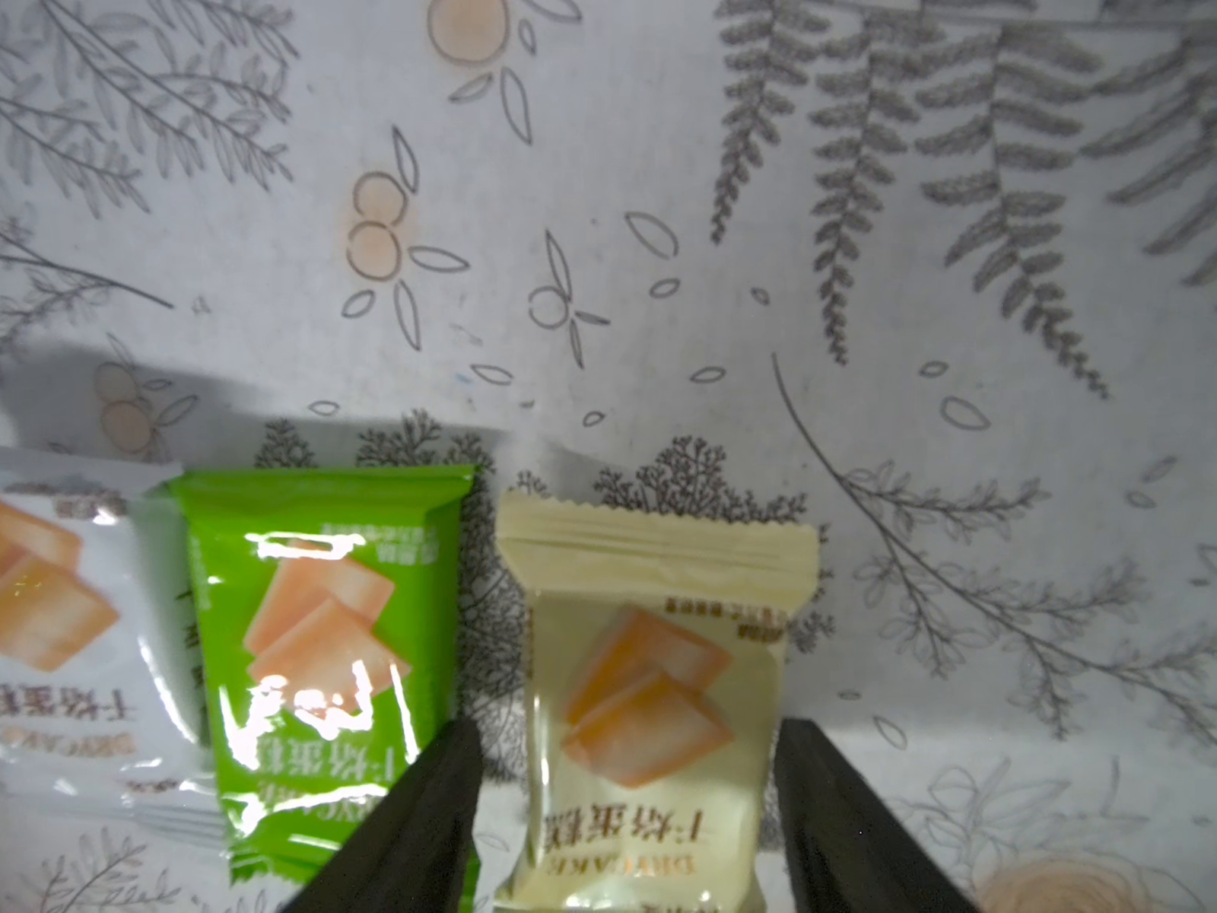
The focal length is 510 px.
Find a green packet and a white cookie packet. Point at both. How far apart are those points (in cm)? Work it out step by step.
Green packet: pixel (323, 553), depth ~ 8.4 cm
White cookie packet: pixel (44, 540), depth ~ 8.5 cm
Offset in the image plane ~ 4.8 cm
Depth offset = 8.5 - 8.4 = 0.1 cm
Straight-line distance = sqrt(offset in the image plane**2 + depth offset**2) = sqrt(4.8**2 + 0.1**2) = 4.8 cm
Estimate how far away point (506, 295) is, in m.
0.088
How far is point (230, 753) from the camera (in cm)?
9.4
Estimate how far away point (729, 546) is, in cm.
8.7
